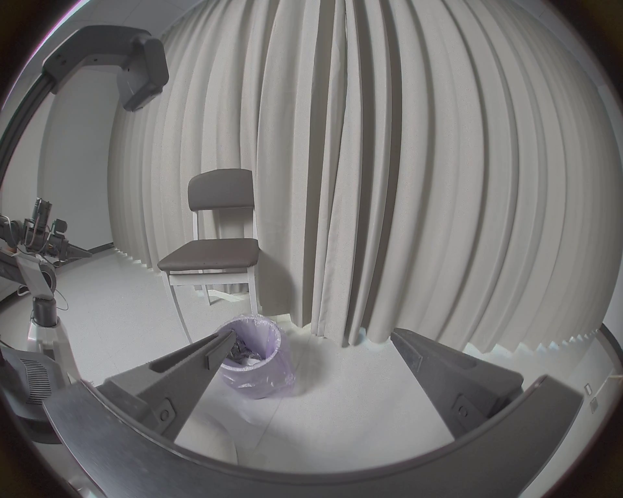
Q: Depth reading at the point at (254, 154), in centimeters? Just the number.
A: 69.2
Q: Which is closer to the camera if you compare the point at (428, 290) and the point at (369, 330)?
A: point at (428, 290)
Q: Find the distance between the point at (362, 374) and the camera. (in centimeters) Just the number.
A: 58.3
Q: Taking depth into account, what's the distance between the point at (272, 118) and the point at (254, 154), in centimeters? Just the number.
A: 18.0
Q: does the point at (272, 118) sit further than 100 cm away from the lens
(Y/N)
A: N
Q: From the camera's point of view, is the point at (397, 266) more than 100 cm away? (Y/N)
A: N
